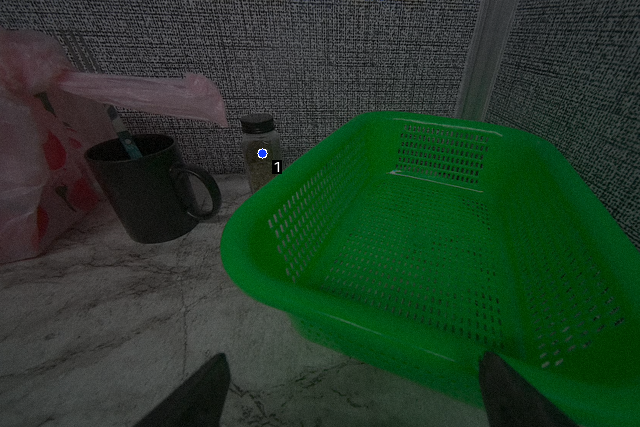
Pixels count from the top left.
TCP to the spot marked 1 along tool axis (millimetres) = 293
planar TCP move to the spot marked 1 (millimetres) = 131 to the left, then 9 up
